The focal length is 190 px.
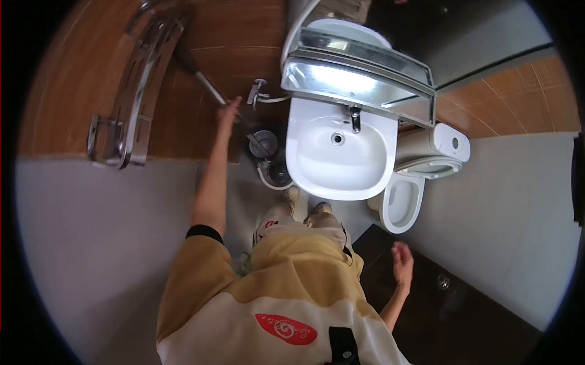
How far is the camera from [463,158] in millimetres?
697

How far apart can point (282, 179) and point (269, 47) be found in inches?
38.73

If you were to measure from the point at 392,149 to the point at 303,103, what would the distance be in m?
0.39

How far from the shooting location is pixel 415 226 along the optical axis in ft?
3.48

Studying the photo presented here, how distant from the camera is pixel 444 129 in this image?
0.68 meters

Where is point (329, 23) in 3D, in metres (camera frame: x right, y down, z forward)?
(0.122, -0.669, 0.593)

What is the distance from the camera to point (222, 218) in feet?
1.21

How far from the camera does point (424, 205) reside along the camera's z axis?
106.3 centimetres

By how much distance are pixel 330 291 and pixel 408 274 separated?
0.30 metres

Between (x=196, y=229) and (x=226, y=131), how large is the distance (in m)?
0.28

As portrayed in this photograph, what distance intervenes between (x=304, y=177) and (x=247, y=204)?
2.488 ft

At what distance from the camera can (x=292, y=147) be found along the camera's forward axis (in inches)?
25.64

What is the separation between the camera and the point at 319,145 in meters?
0.78

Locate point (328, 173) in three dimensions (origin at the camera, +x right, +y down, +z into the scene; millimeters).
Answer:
(105, -21, 727)

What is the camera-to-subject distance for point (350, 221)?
58.54 inches

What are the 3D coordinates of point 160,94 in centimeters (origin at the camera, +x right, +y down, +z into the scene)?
(-39.6, -23.8, 37.4)

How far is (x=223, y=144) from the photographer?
1.506ft

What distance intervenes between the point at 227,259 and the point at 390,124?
0.72 m
